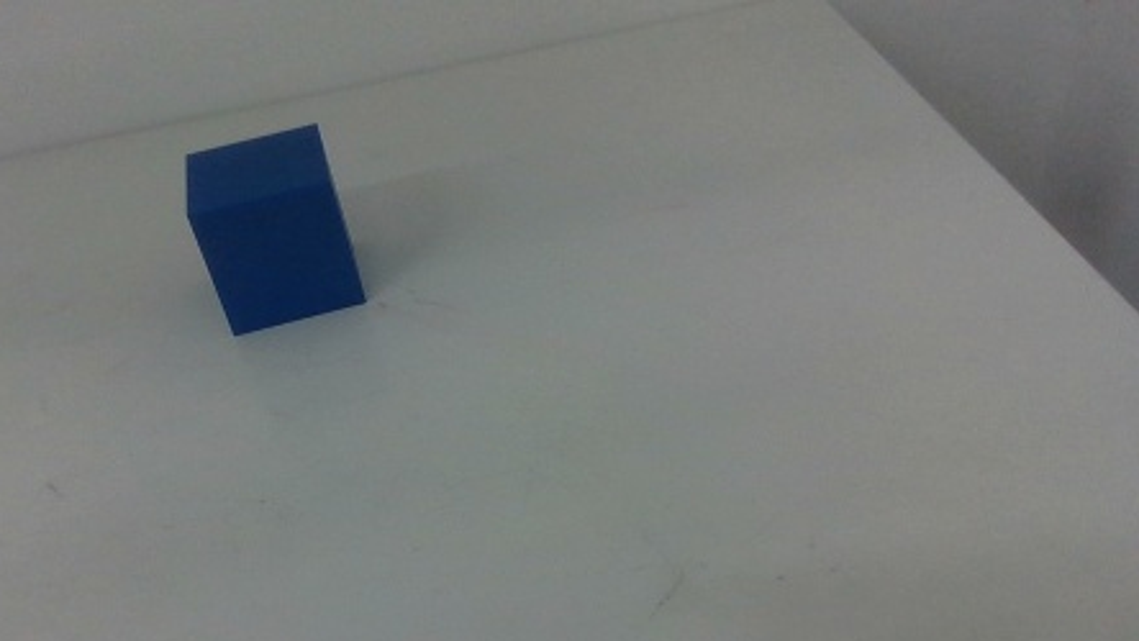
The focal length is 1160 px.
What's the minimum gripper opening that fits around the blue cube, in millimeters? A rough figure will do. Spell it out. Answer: fifty-one millimetres
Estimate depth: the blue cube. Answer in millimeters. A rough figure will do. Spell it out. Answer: four hundred ten millimetres
